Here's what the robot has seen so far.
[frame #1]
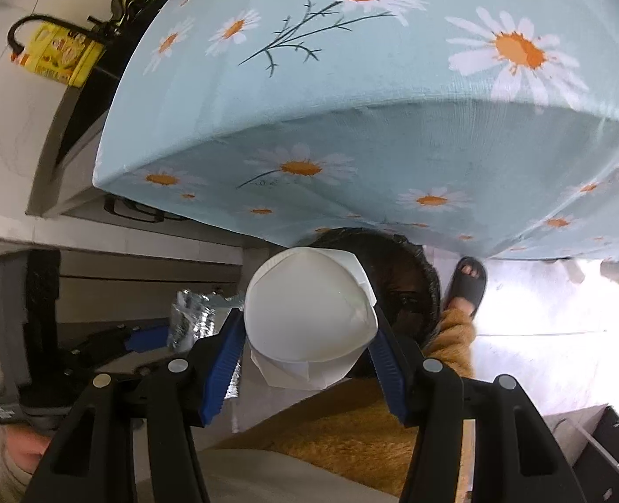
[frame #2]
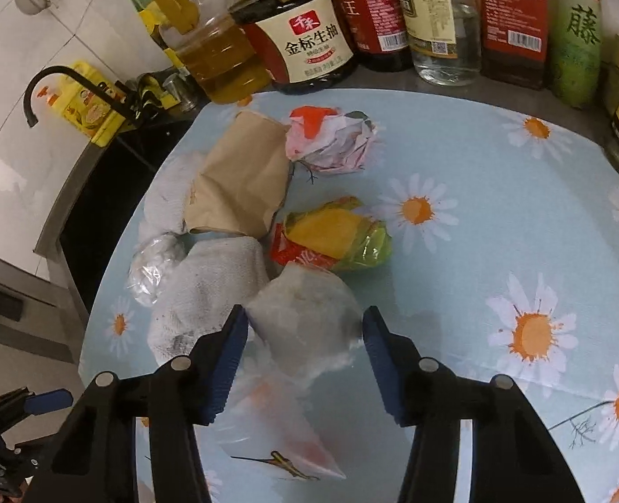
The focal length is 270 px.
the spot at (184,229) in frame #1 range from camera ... 33.0 in
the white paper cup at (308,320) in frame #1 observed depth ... 4.1 in
